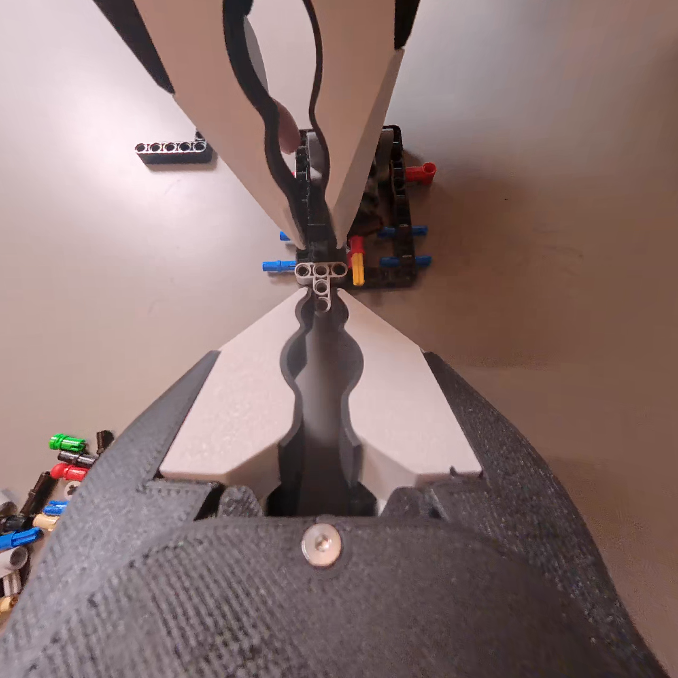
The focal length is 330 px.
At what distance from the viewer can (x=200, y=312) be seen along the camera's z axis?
15.3 centimetres

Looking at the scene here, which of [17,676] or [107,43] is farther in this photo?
[107,43]

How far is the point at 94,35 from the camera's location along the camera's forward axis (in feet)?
0.639

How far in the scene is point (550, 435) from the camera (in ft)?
0.474

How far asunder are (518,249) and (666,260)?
0.230 ft

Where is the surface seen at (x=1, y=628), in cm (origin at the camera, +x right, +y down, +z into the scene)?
(-12.5, 10.7, 12.1)

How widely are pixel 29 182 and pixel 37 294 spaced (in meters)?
0.070

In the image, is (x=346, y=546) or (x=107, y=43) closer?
(x=346, y=546)

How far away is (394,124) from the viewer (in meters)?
0.171

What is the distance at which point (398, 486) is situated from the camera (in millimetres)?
69

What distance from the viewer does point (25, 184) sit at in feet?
0.549

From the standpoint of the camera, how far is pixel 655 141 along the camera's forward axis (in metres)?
0.181

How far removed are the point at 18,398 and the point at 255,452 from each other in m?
0.147

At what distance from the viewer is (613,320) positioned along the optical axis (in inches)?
6.18

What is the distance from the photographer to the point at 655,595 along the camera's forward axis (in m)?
0.132

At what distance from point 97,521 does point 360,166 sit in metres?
0.110

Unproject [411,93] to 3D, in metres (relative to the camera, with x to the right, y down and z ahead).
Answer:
(0.042, -0.146, 0.188)

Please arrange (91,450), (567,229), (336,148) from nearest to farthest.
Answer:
(336,148) < (91,450) < (567,229)

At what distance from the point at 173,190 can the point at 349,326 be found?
136mm

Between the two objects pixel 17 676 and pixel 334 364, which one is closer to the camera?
pixel 17 676

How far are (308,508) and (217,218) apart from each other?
145 mm

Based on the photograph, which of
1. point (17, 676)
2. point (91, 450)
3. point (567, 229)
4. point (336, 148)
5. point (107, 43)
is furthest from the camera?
point (107, 43)

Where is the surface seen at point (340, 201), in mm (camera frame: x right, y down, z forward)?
(0, -47, 108)
